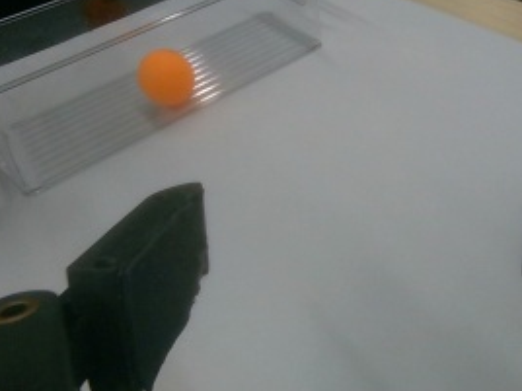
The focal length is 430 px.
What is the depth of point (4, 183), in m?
0.290
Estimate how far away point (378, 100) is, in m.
0.311
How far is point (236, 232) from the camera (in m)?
0.242
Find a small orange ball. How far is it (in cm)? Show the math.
Pixel: (164, 69)
Edge pixels: (165, 49), (165, 106)
Size in pixels = 106 - 49 = 57 px
Real size: about 4.2 cm
Distance from the camera = focal length * real size / size in pixels = 430 * 4.2 / 57 = 31.7 cm
